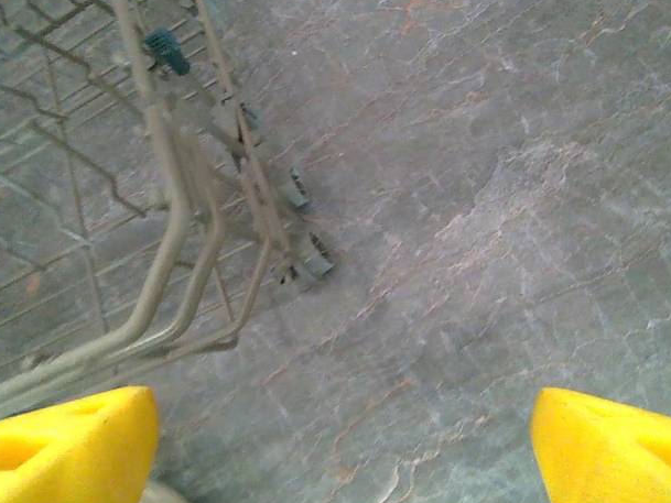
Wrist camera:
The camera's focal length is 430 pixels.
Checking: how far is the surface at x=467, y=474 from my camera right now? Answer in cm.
23.1 cm.
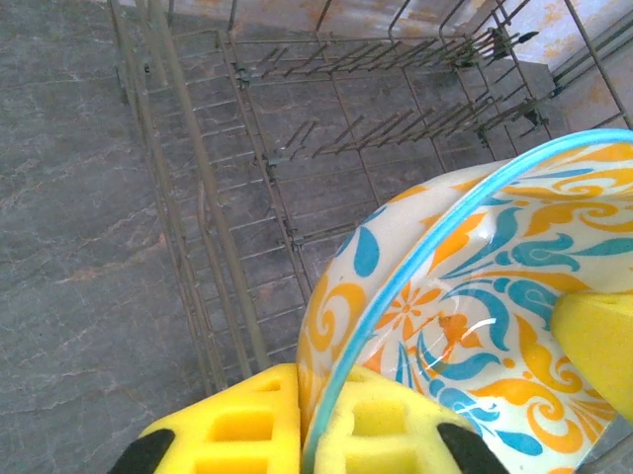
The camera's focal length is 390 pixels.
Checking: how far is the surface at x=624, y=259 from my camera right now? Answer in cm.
11.4 cm.
